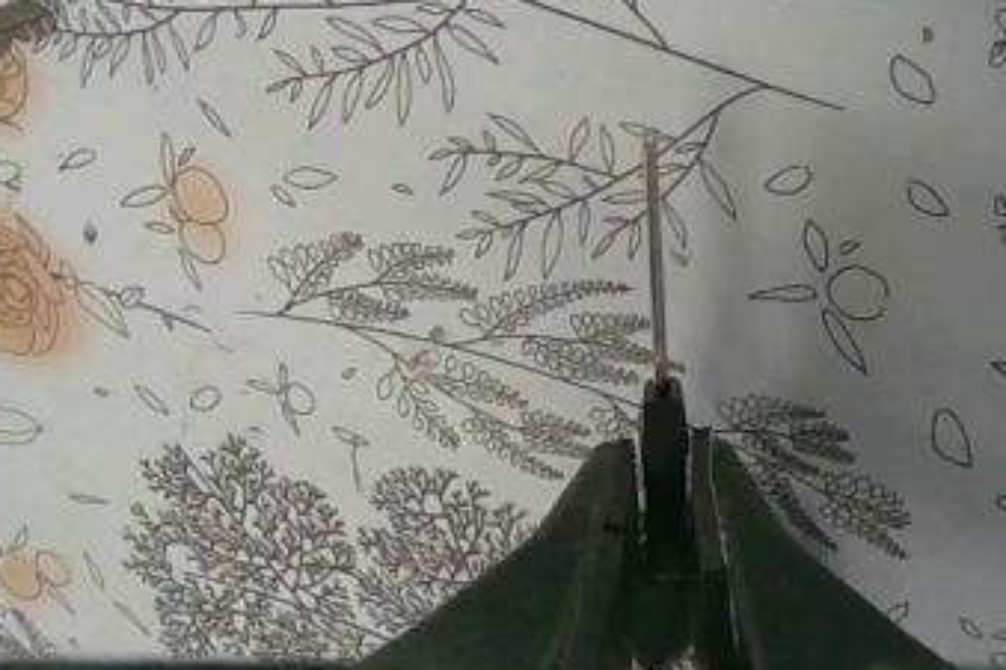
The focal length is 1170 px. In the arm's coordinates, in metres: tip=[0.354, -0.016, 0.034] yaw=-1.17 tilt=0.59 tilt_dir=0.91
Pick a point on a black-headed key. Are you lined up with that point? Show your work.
Black-headed key: pixel (663, 437)
Going straight down, the gripper lands at: (689, 429)
Error right in the image ≈ -0.003 m
Error up in the image ≈ -0.001 m
Image right, in the arm's axes = (cos(yaw), sin(yaw)) = (cos(-1.17), sin(-1.17)) = (0.390, -0.921)
Image up, in the arm's axes = (-sin(yaw), cos(yaw)) = (0.921, 0.390)
Move = error right × image right + error up × image up = -0.003 × (0.390, -0.921) + (-0.001) × (0.921, 0.390) = (-0.002, 0.002) m
Target = tip + move = (0.354, -0.016) + (-0.002, 0.002) = (0.352, -0.014) m
Distance to move = √((-0.002)² + 0.002²) = 0.003 m
Lined up (within 0.02 m)? 0.003 < 0.02, so yes
